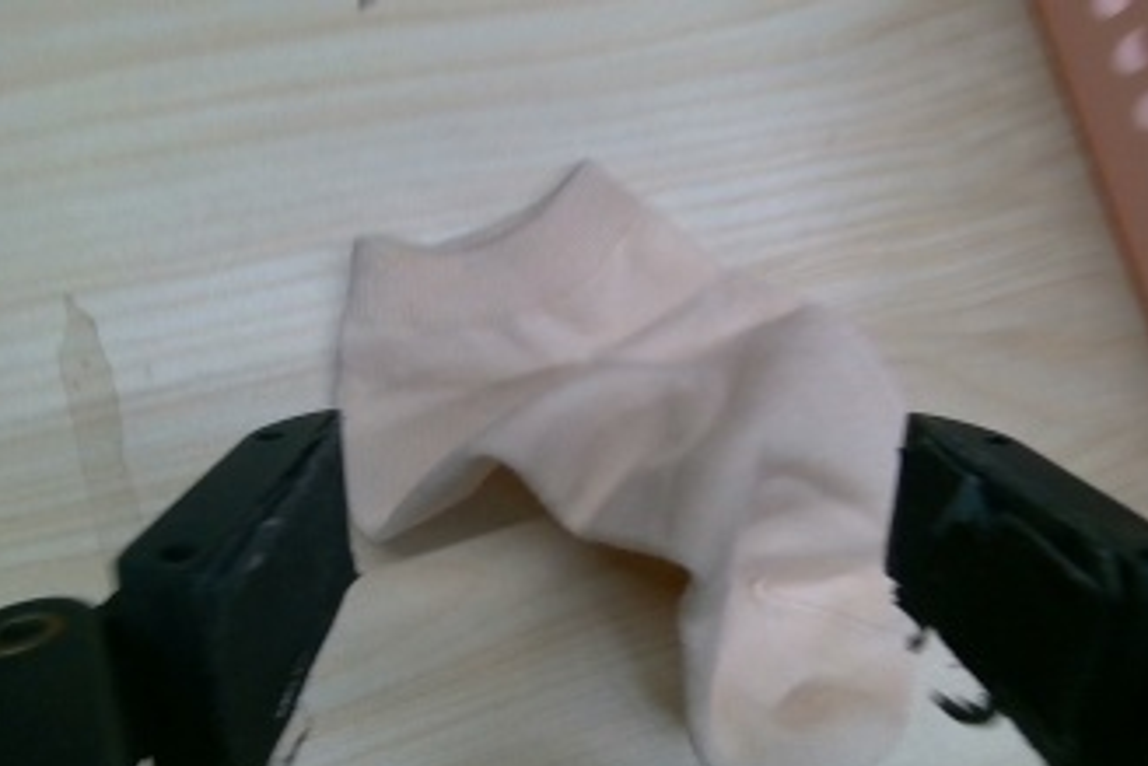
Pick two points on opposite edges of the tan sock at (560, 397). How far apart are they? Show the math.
Real size ≈ 15.0 cm
Edges: (356, 259), (904, 629)
Apparent size = √((904 − 356)² + (629 − 259)²) = 661 px
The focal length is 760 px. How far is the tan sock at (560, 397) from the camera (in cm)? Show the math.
Depth = focal length × real size / apparent size = 760 × 15.0 / 661 = 17.2 cm
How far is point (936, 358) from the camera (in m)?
0.186
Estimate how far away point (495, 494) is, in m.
0.169
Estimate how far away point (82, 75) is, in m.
0.173
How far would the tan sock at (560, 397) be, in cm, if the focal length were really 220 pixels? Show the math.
Depth = focal length × real size / apparent size = 220 × 15.0 / 661 = 5.0 cm
